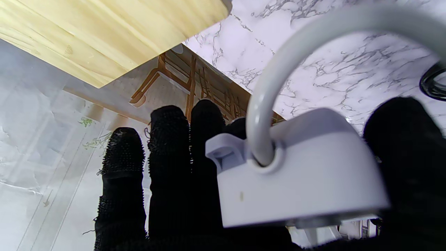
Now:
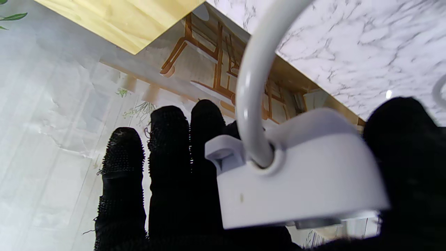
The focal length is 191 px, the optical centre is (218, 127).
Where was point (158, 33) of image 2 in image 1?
[120, 73]
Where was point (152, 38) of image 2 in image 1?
[115, 77]
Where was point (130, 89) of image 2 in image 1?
[95, 118]
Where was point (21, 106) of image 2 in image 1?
out of view
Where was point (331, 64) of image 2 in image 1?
[292, 100]
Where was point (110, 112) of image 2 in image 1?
[70, 142]
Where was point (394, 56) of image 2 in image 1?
[345, 97]
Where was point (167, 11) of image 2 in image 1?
[129, 57]
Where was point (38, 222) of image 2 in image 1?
out of view
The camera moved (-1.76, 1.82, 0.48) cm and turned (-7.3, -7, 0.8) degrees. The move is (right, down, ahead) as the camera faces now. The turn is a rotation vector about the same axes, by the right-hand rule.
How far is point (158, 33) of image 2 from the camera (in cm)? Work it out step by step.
In image 1: (120, 73)
Lens distortion: small
Corrected for the turn = (120, 73) rotated by (7.3, 7, -0.8) degrees = (143, 51)
Shift in y = 51 − 33 = 18 px
Pixels from centre = 51 − 127 = -76 px
Depth = (focal length × move down − pixels from centre × move ahead) / shift = (191 × 1.82 − (-76) × 0.48) / 18 = (347.62 − (-36.48)) / 18 = 384.1 / 18 = 21.3 cm
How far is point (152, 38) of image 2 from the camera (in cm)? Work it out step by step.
In image 1: (115, 77)
Lens distortion: small
Corrected for the turn = (115, 77) rotated by (7.3, 7, -0.8) degrees = (139, 55)
Shift in y = 55 − 38 = 17 px
Pixels from centre = 55 − 127 = -72 px
Depth = (focal length × move down − pixels from centre × move ahead) / shift = (191 × 1.82 − (-72) × 0.48) / 17 = (347.62 − (-34.56)) / 17 = 382.18 / 17 = 22.5 cm
